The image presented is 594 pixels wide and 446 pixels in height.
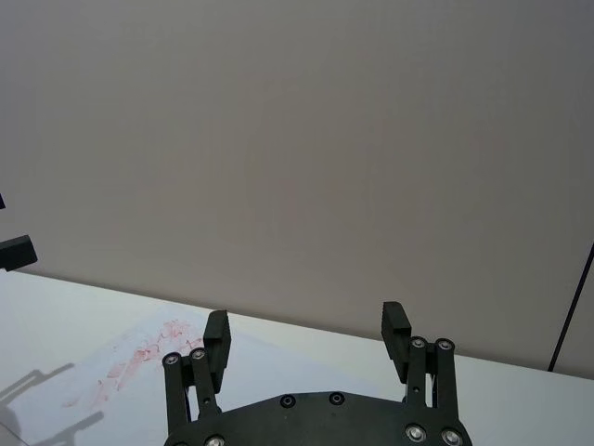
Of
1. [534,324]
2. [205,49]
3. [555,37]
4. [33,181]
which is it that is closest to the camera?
[555,37]

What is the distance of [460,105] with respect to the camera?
1.165 ft

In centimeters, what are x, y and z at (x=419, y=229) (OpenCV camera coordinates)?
(13.4, 0.7, 40.4)

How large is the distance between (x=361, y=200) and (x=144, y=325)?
293 millimetres

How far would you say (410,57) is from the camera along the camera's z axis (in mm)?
348

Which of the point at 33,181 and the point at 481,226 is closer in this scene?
the point at 481,226

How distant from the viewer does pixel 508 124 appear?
0.353 metres

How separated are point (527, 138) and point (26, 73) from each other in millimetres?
554

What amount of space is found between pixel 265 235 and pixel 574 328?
0.369 m

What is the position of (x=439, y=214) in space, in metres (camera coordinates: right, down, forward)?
(0.152, -0.010, 0.395)

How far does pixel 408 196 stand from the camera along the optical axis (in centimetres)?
39.4

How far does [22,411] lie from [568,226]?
1.812 feet

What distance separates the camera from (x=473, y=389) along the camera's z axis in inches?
14.27

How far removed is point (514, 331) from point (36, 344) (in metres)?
0.541

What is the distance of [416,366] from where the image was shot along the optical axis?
0.136 metres

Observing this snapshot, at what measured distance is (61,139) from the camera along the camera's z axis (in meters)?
0.454

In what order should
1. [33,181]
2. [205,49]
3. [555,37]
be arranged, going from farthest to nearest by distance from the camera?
[33,181] → [205,49] → [555,37]

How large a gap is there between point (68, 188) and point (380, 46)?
1.395ft

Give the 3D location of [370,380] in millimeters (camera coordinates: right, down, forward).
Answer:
(73, 161, 371)

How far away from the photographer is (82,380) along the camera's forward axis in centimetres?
35.4

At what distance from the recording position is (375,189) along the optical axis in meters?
0.399

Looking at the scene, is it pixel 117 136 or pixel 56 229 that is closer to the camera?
pixel 117 136

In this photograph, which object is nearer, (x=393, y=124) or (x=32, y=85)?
(x=393, y=124)
